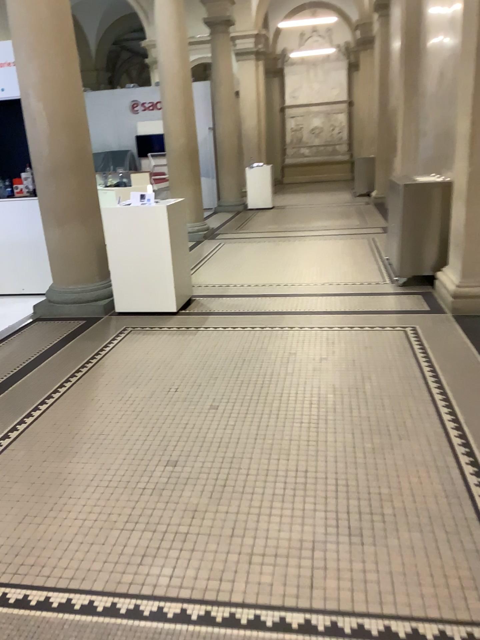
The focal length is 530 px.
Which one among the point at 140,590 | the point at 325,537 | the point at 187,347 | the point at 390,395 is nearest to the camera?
the point at 140,590

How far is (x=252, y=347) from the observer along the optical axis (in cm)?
400

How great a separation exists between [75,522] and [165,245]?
2979 millimetres

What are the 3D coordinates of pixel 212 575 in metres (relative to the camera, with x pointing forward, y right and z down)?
(1.85, -0.09, 0.92)

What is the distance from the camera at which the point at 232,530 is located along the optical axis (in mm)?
2070

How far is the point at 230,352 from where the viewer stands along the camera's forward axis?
3.92 m

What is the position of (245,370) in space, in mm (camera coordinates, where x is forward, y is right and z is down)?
(3596, 41, 388)

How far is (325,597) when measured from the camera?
173 cm

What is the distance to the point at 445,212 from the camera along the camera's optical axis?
4.73 meters

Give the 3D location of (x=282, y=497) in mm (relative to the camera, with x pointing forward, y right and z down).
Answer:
(2246, 185, 784)

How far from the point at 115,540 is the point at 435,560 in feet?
3.90

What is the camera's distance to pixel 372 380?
3320mm

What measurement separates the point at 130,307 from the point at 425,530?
351cm

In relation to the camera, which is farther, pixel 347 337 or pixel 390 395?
pixel 347 337

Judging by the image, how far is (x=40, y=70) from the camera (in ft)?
14.7

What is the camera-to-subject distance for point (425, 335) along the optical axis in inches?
158

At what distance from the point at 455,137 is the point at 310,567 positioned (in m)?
3.77

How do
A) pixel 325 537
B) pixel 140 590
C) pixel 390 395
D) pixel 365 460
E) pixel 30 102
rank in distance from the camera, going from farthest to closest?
pixel 30 102 > pixel 390 395 > pixel 365 460 > pixel 325 537 > pixel 140 590

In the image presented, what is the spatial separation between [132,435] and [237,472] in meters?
0.69

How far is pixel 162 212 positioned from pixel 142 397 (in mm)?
2004

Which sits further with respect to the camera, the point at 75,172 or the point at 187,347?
the point at 75,172

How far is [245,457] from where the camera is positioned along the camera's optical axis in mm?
2566

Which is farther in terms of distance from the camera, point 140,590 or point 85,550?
point 85,550
